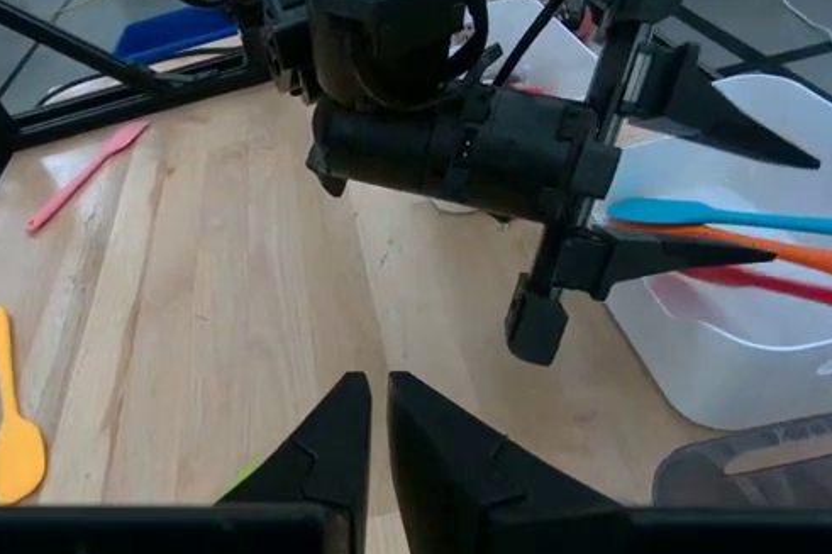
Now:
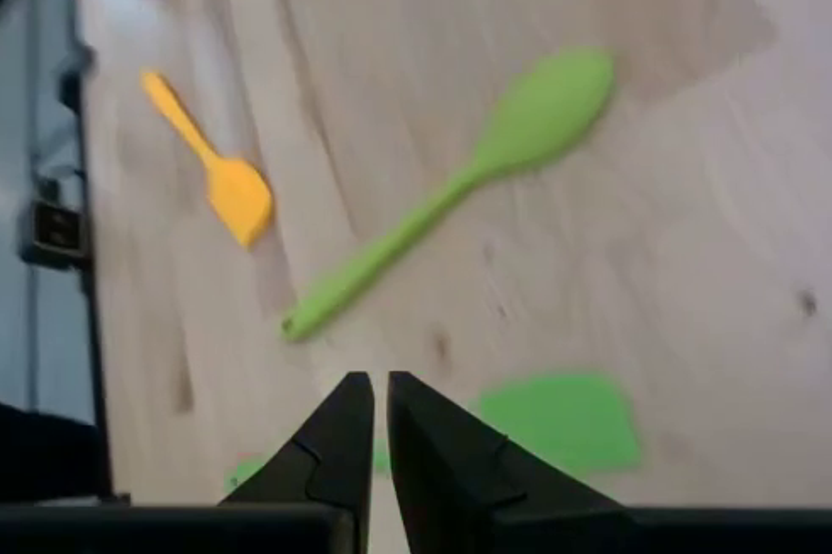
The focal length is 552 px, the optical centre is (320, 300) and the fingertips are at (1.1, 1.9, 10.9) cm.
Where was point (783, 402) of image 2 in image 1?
out of view
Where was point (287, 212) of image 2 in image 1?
[50, 494]
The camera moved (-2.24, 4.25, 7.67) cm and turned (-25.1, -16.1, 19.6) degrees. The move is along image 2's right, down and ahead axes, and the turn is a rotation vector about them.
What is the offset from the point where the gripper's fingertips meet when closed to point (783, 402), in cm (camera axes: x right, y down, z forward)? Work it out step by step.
In image 1: out of view, so can't triangulate
Depth ≈ 17.5 cm
Right of the camera ≈ 14.9 cm
Down from the camera ≈ 3.3 cm
From the fingertips = (right, down, depth) − fingertips = (14.9, 3.3, 17.5) − (1.1, 1.9, 10.9) = (13.8, 1.4, 6.6) cm
Is that point where the fingertips would close? no
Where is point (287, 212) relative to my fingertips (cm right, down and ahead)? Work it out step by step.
In image 1: (50, 494)
Lens distortion: small
Without the rotation = (50, 494) rotated by (25.1, 16.1, -19.6) degrees = (264, 286)
Parallax in y = 286 − 212 = 74 px
Pixels from centre = 286 − 300 = -14 px
Depth = (focal length × move down − pixels from centre × move ahead) / parallax = (552 × 4.25 − (-14) × 7.67) / 74 = (2346 − (-107.38)) / 74 = 2453.38 / 74 = 33.2 cm
Right of the camera = (x − centre x) × depth / focal length = (287 − 320) × 33.2 / 552 = -2.0 cm
Down from the camera = (y − centre y) × depth / focal length = (212 − 300) × 33.2 / 552 = -5.3 cm
From the fingertips = (right, down, depth) − fingertips = (-2.0, -5.3, 33.2) − (1.1, 1.9, 10.9) = (-3.1, -7.2, 22.3) cm
Is that point where the fingertips would close? no
